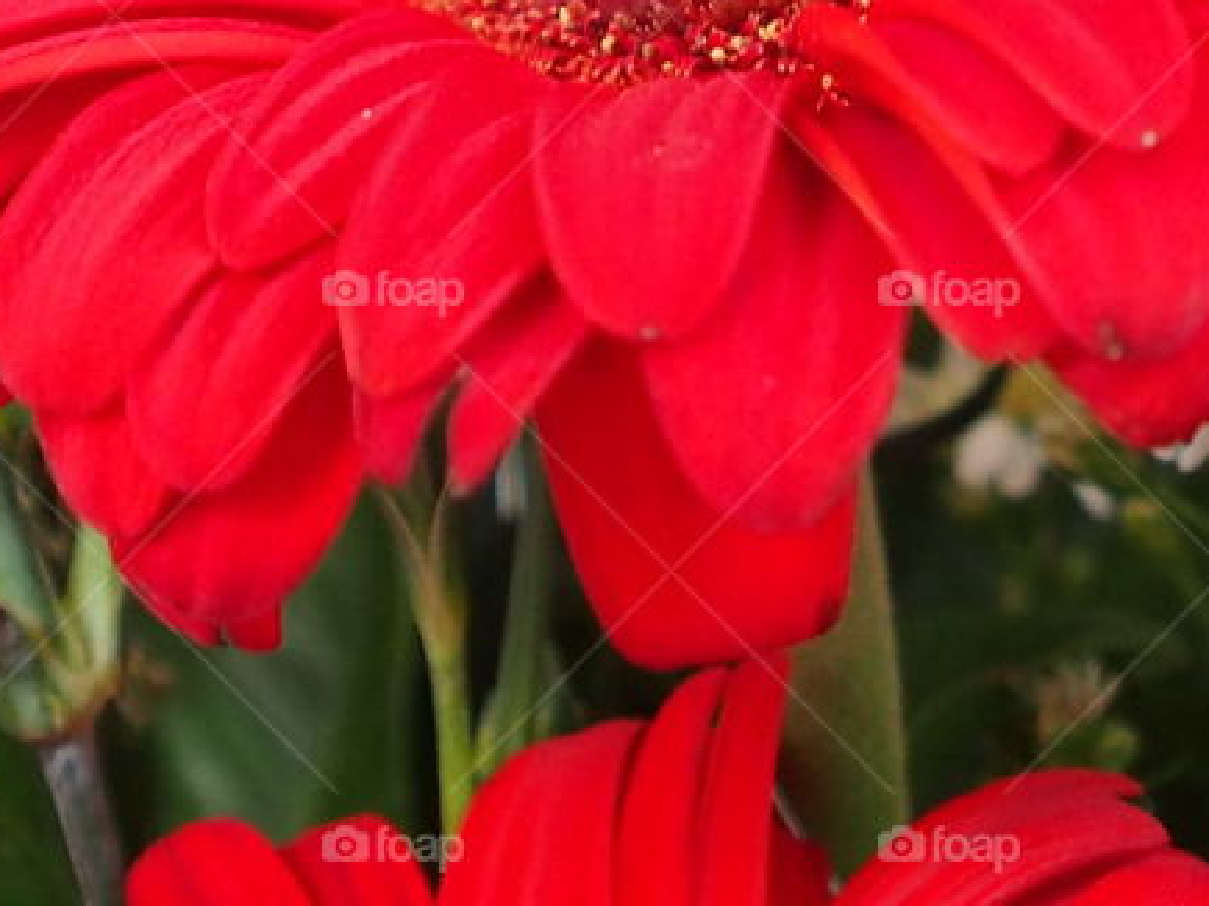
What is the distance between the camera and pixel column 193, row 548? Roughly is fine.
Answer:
~7 in.
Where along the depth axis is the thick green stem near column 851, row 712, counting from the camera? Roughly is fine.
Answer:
~8 in.
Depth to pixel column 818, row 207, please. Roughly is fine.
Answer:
~7 in.
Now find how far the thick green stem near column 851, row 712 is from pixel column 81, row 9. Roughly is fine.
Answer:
~2 in.
